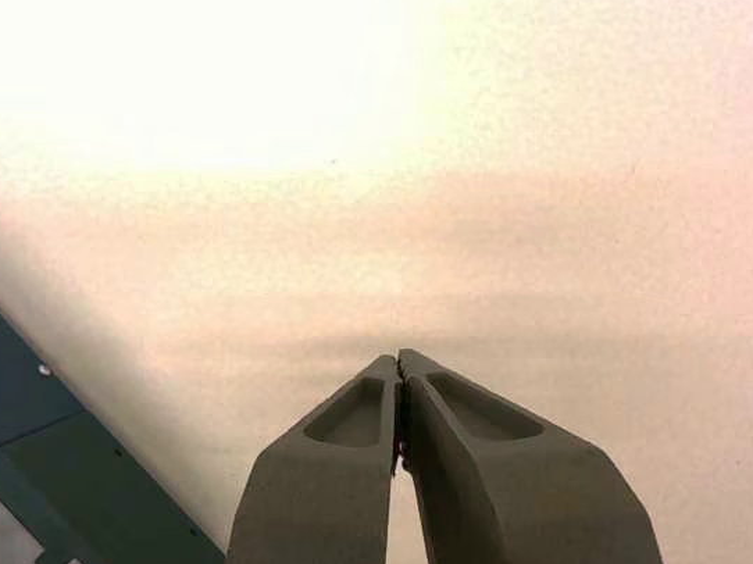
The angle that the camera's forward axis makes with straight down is 4 degrees.
